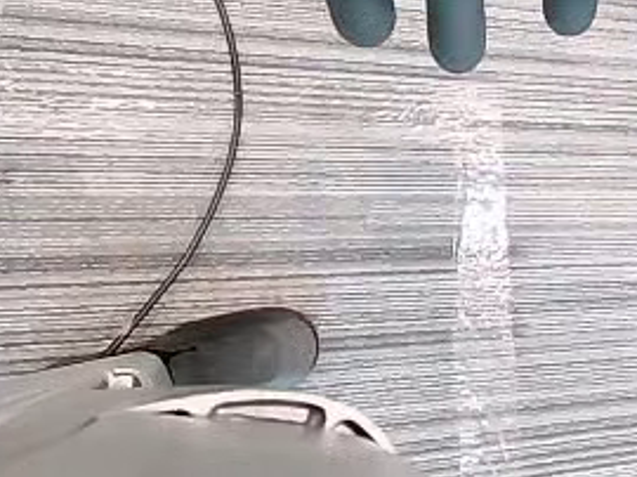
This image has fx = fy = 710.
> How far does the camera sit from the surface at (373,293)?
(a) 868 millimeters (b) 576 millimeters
(b) 576 millimeters
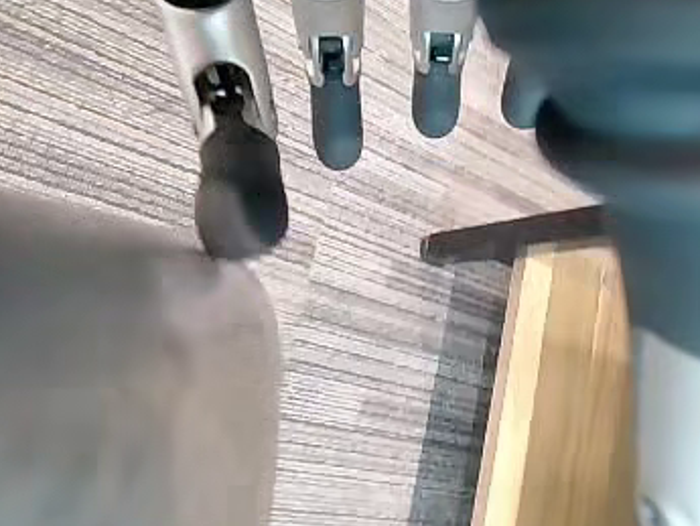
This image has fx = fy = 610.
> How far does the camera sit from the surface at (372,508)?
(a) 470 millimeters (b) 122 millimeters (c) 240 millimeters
(a) 470 millimeters
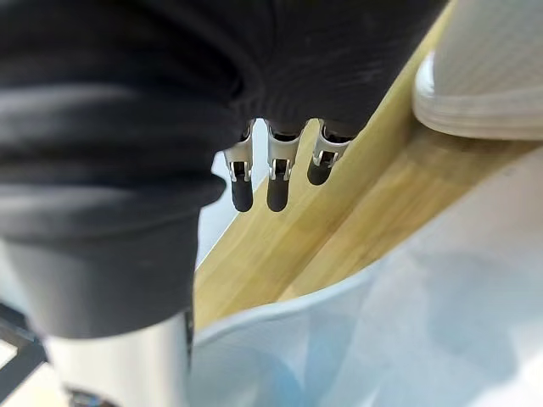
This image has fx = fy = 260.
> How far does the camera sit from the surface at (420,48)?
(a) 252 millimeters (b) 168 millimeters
(b) 168 millimeters
